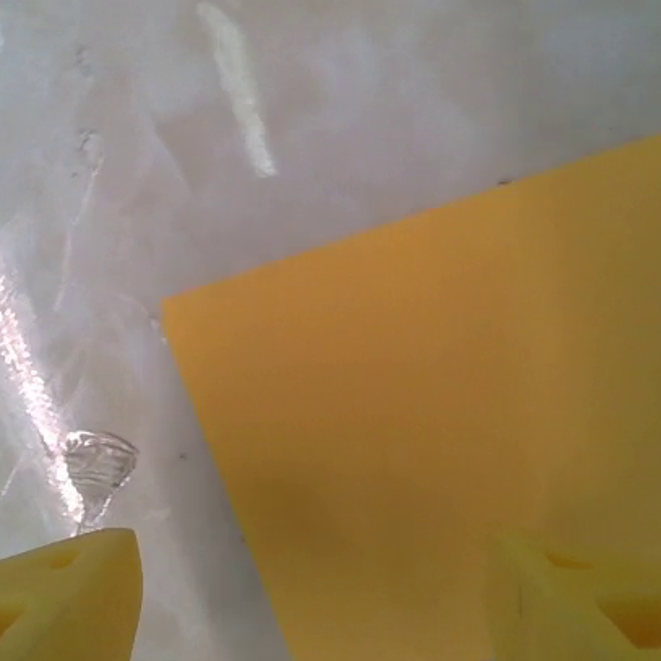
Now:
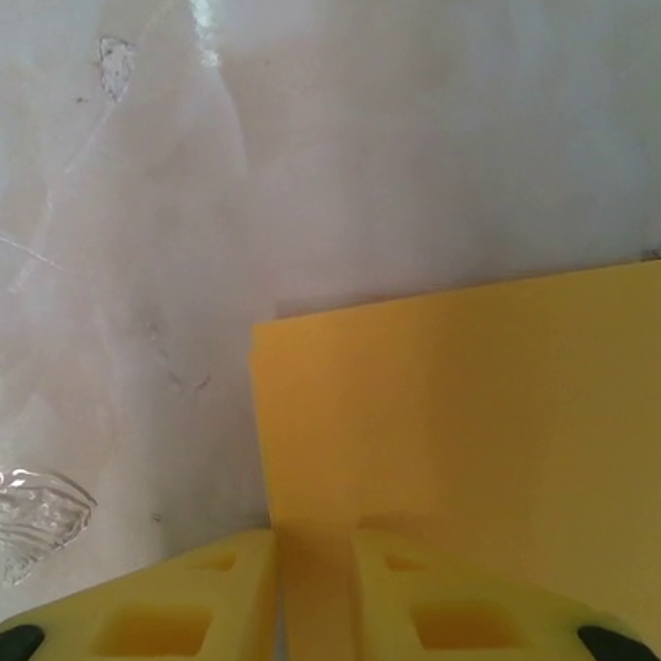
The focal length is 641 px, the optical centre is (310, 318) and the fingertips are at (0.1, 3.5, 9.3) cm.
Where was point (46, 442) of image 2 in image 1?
[96, 411]
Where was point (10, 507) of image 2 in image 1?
[79, 461]
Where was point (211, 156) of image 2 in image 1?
[164, 191]
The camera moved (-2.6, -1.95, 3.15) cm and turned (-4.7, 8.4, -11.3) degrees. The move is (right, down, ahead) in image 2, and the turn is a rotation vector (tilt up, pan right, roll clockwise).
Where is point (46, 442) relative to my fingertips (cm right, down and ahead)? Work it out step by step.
Same point in image 1: (96, 411)
Lens distortion: small
With the camera's turn undone = (96, 411) rotated by (4.7, -8.4, 11.3) degrees = (-22, 307)
Disparity in y = 307 - 442 = -135 px
Pixels from centre = 307 - 318 = -11 px
Depth = (focal length × move down - pixels from centre × move ahead) / disparity = (641 × (-1.95) - (-11) × 3.15) / (-135) = (-1249.95 - (-34.65)) / (-135) = -1215.3 / (-135) = 9.0 cm
Right of the camera = (x - centre x) × depth / focal length = (46 - 310) × 9.0 / 641 = -3.7 cm
Down from the camera = (y - centre y) × depth / focal length = (442 - 318) × 9.0 / 641 = 1.7 cm
From the fingertips = (right, down, depth) - fingertips = (-3.7, 1.7, 9.0) - (0.1, 3.5, 9.3) = (-3.8, -1.8, -0.3) cm
Would the fingertips close on that exact spot? maybe
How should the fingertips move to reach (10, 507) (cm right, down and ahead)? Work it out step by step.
Same point in image 1: (79, 461)
Lens distortion: small
With the camera's turn undone = (79, 461) rotated by (4.7, -8.4, 11.3) degrees = (-50, 355)
Disparity in y = 355 - 507 = -152 px
Pixels from centre = 355 - 318 = 37 px
Depth = (focal length × move down - pixels from centre × move ahead) / disparity = (641 × (-1.95) - 37 × 3.15) / (-152) = (-1249.95 - 116.55) / (-152) = -1366.5 / (-152) = 9.0 cm
Right of the camera = (x - centre x) × depth / focal length = (10 - 310) × 9.0 / 641 = -4.2 cm
Down from the camera = (y - centre y) × depth / focal length = (507 - 318) × 9.0 / 641 = 2.7 cm
From the fingertips = (right, down, depth) - fingertips = (-4.2, 2.7, 9.0) - (0.1, 3.5, 9.3) = (-4.3, -0.8, -0.3) cm
Would the fingertips close on that exact spot? maybe
